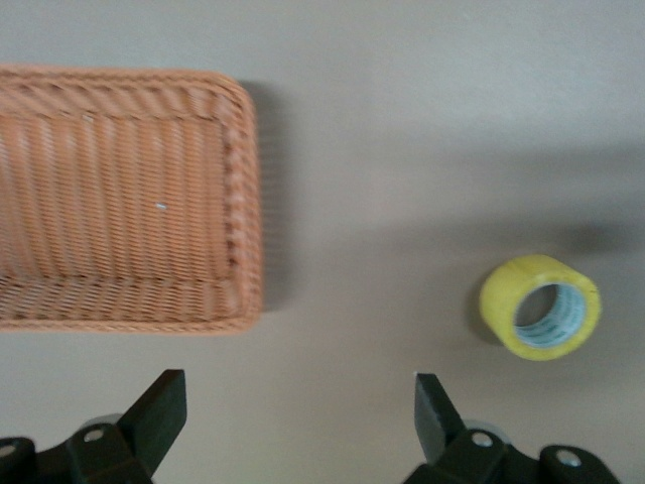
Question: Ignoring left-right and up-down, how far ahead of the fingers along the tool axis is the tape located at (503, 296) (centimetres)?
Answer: 24.9 centimetres

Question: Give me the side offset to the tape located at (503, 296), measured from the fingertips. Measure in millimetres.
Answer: Right by 199 millimetres

